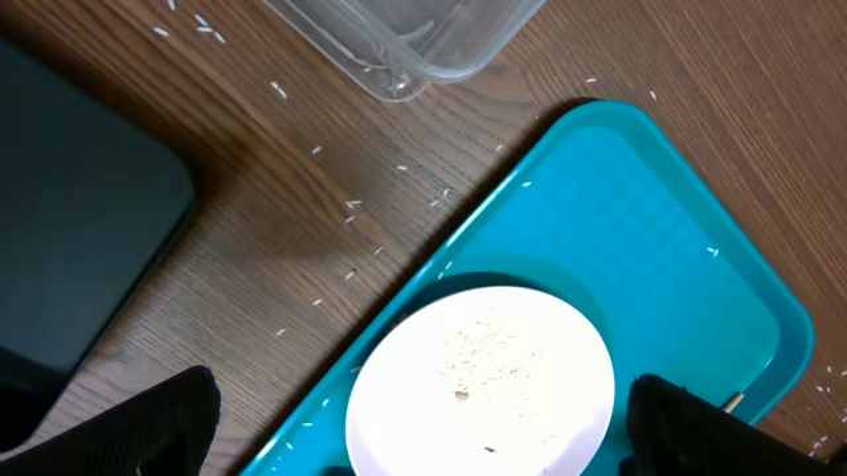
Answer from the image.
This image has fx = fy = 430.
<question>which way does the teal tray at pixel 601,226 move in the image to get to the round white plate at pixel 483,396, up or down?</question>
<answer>down</answer>
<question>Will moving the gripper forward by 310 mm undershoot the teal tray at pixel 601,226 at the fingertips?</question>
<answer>no</answer>
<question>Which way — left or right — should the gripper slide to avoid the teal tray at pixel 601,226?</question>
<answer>left</answer>
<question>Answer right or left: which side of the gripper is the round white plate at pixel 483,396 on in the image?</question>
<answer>right</answer>
